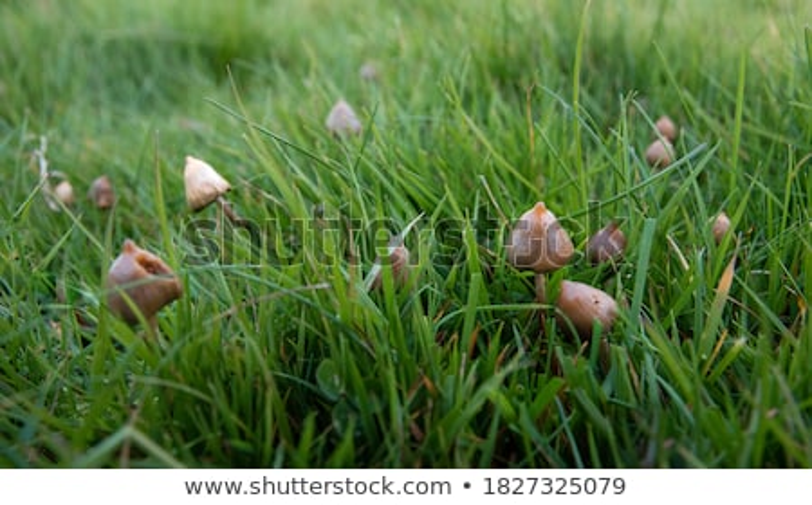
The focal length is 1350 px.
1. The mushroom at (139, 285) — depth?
approximately 22.4cm
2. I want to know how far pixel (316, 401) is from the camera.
approximately 23.6cm
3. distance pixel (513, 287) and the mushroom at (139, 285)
approximately 7.4cm
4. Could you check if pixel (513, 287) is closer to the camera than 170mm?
no
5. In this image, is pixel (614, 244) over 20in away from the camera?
no
